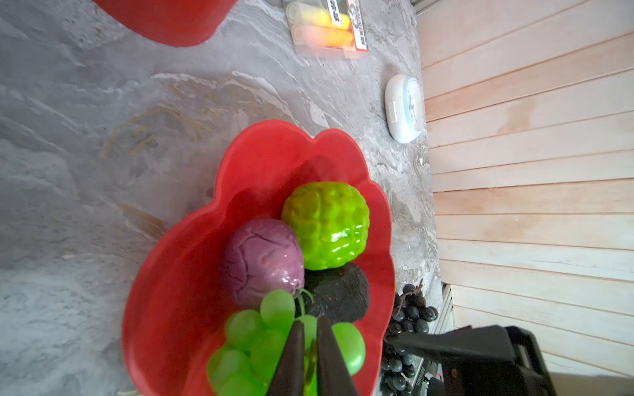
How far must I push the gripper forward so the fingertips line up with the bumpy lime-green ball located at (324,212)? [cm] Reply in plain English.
Counting only the direction the gripper points, the bumpy lime-green ball located at (324,212) is ahead of the jaw tips by 8.0 cm.

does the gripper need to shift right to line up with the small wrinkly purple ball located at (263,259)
No.

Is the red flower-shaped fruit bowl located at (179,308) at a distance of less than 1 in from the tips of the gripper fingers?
No.

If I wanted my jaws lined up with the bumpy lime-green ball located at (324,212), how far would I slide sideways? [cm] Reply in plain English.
Relative to the jaws, the side-to-side position of the bumpy lime-green ball located at (324,212) is 1.2 cm to the right.

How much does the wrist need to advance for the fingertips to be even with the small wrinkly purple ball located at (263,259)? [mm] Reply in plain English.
Counting only the direction the gripper points, the small wrinkly purple ball located at (263,259) is ahead of the jaw tips by 43 mm.

